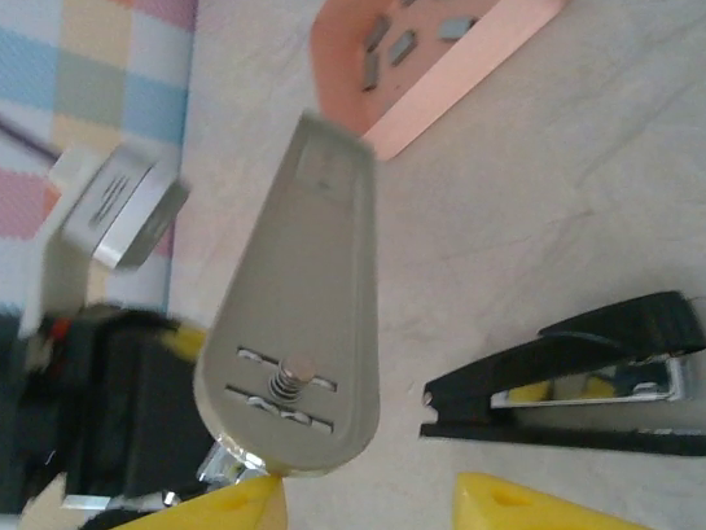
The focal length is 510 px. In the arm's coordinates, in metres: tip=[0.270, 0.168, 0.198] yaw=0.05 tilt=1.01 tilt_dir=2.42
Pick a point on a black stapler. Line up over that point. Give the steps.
Black stapler: pixel (571, 391)
Going straight down, the gripper lands at: (676, 443)
Offset right in the image: about -0.046 m
Offset up in the image: about 0.020 m
Image right, in the arm's axes = (cos(yaw), sin(yaw)) = (cos(0.05), sin(0.05)) = (0.999, 0.050)
Image up, in the arm's axes = (-sin(yaw), cos(yaw)) = (-0.050, 0.999)
Move = offset right * image right + offset up * image up = -0.046 * (0.999, 0.050) + 0.020 * (-0.050, 0.999) = (-0.047, 0.018) m
New position = tip + move = (0.270, 0.168) + (-0.047, 0.018) = (0.223, 0.186) m
Length of the move = sqrt((-0.047)^2 + 0.018^2) = 0.050 m
Lined up to begin with (within 0.02 m)? 0.050 >= 0.02, so no
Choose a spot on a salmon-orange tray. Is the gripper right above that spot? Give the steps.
Salmon-orange tray: pixel (468, 75)
Going straight down, the gripper lands at: (676, 443)
Offset right in the image: about -0.092 m
Offset up in the image: about 0.208 m
Image right, in the arm's axes = (cos(yaw), sin(yaw)) = (cos(0.05), sin(0.05)) = (0.999, 0.050)
Image up, in the arm's axes = (-sin(yaw), cos(yaw)) = (-0.050, 0.999)
Move = offset right * image right + offset up * image up = -0.092 * (0.999, 0.050) + 0.208 * (-0.050, 0.999) = (-0.102, 0.203) m
New position = tip + move = (0.270, 0.168) + (-0.102, 0.203) = (0.168, 0.371) m
Length of the move = sqrt((-0.102)^2 + 0.203^2) = 0.227 m
Lined up (within 0.02 m)? 0.227 >= 0.02, so no
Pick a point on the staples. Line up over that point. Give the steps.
Staples: pixel (400, 48)
Going straight down, the gripper lands at: (676, 443)
Offset right in the image: about -0.154 m
Offset up in the image: about 0.267 m
Image right, in the arm's axes = (cos(yaw), sin(yaw)) = (cos(0.05), sin(0.05)) = (0.999, 0.050)
Image up, in the arm's axes = (-sin(yaw), cos(yaw)) = (-0.050, 0.999)
Move = offset right * image right + offset up * image up = -0.154 * (0.999, 0.050) + 0.267 * (-0.050, 0.999) = (-0.167, 0.259) m
New position = tip + move = (0.270, 0.168) + (-0.167, 0.259) = (0.103, 0.427) m
Length of the move = sqrt((-0.167)^2 + 0.259^2) = 0.308 m
Lined up to begin with (within 0.02 m)? 0.308 >= 0.02, so no
